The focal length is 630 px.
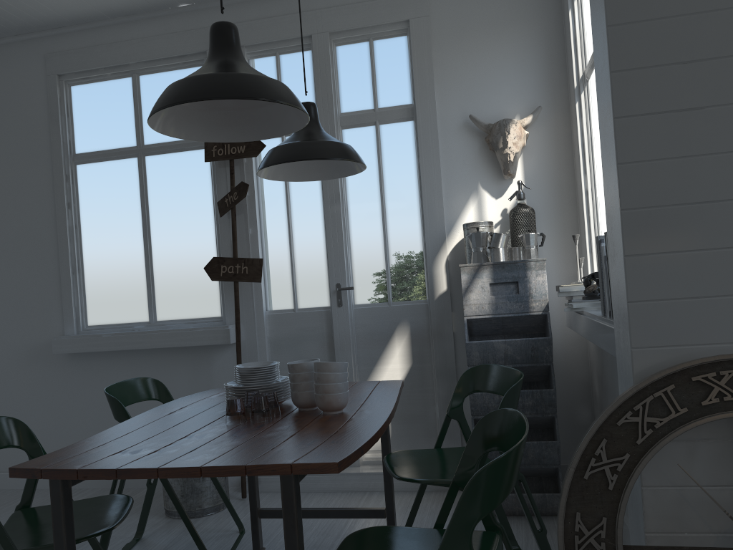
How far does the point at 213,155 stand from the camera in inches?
184

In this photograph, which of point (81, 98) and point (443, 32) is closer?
point (443, 32)

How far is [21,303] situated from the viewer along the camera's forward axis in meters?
5.18

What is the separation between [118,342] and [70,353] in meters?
0.57

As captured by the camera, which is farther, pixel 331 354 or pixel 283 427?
pixel 331 354

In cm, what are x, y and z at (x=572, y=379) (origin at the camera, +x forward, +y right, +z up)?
(432, 140, -63)

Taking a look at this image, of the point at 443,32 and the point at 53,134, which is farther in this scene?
the point at 53,134

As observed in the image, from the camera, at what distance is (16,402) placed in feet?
17.1

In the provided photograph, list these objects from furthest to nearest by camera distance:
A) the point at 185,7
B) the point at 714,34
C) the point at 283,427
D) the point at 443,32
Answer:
the point at 185,7
the point at 443,32
the point at 283,427
the point at 714,34

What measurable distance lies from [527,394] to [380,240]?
1.59 metres

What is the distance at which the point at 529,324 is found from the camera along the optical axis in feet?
12.6

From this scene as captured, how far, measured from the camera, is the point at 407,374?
4.59 meters

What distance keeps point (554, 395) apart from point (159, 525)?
2.61 m

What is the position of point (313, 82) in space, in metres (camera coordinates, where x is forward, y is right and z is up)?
(4.73, -0.40, 1.52)

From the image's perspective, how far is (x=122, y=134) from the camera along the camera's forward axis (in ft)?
16.6

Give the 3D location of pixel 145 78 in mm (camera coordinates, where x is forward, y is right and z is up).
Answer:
(5008, -1743, 1641)

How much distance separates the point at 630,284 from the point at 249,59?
3.71 metres

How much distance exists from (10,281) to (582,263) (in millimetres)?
4439

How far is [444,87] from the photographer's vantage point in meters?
4.48

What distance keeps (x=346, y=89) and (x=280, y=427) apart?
3046mm

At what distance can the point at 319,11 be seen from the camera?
4.64 m

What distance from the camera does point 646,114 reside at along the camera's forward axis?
202cm

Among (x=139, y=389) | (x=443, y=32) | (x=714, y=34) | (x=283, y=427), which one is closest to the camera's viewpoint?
(x=714, y=34)
